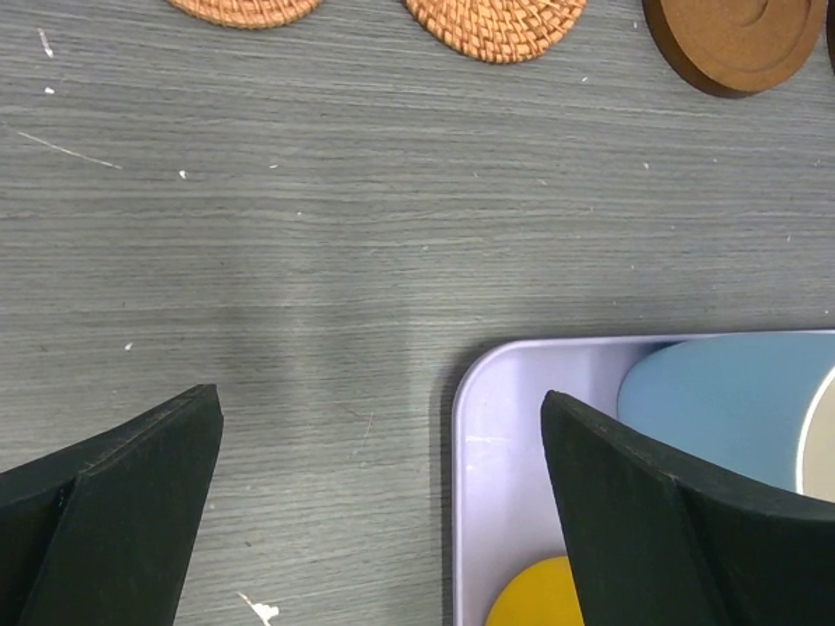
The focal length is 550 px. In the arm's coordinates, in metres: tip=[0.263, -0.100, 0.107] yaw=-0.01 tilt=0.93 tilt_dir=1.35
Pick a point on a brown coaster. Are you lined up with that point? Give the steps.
Brown coaster: pixel (730, 48)
Spot straight below the gripper: (322, 378)
Gap right in the image ≈ 0.206 m
Gap up in the image ≈ 0.170 m
Image right, in the arm's axes = (cos(yaw), sin(yaw)) = (cos(-0.01), sin(-0.01)) = (1.000, -0.010)
Image up, in the arm's axes = (-sin(yaw), cos(yaw)) = (0.010, 1.000)
Move = gap right × image right + gap up × image up = 0.206 × (1.000, -0.010) + 0.170 × (0.010, 1.000) = (0.208, 0.168) m
Target = tip + move = (0.263, -0.100) + (0.208, 0.168) = (0.471, 0.068) m
Length of the move = √(0.208² + 0.168²) = 0.267 m
Lined up (within 0.02 m)? 0.267 ≥ 0.02, so no
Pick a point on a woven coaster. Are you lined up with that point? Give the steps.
Woven coaster: pixel (494, 31)
Spot straight below the gripper: (322, 378)
Gap right in the image ≈ 0.074 m
Gap up in the image ≈ 0.159 m
Image right, in the arm's axes = (cos(yaw), sin(yaw)) = (cos(-0.01), sin(-0.01)) = (1.000, -0.010)
Image up, in the arm's axes = (-sin(yaw), cos(yaw)) = (0.010, 1.000)
Move = gap right × image right + gap up × image up = 0.074 × (1.000, -0.010) + 0.159 × (0.010, 1.000) = (0.076, 0.158) m
Target = tip + move = (0.263, -0.100) + (0.076, 0.158) = (0.339, 0.058) m
Length of the move = √(0.076² + 0.158²) = 0.175 m
Lined up (within 0.02 m)? 0.175 ≥ 0.02, so no
